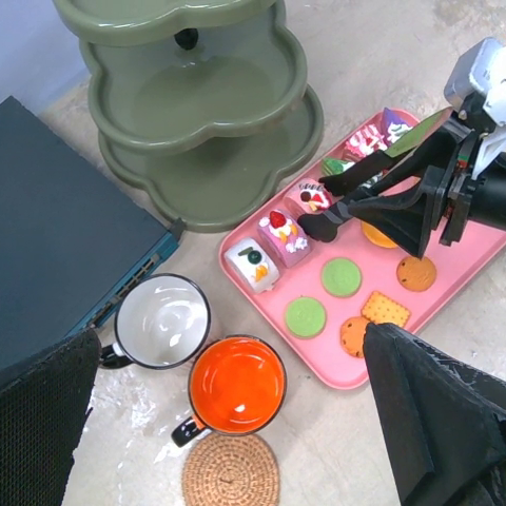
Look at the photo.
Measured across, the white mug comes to 90 mm.
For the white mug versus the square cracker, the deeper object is the square cracker.
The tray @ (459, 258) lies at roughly 514 mm from the camera.
